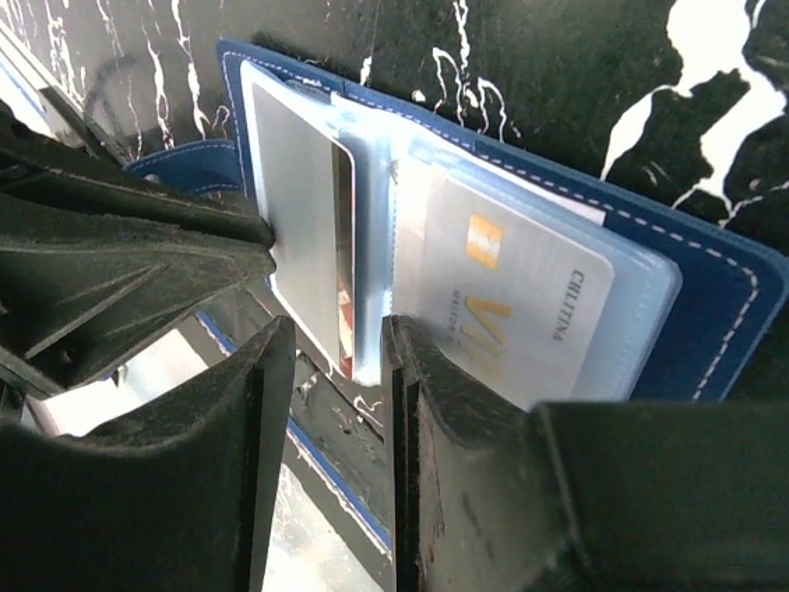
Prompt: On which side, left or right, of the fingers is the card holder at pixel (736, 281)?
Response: Horizontally, the card holder at pixel (736, 281) is offset from the gripper to the right.

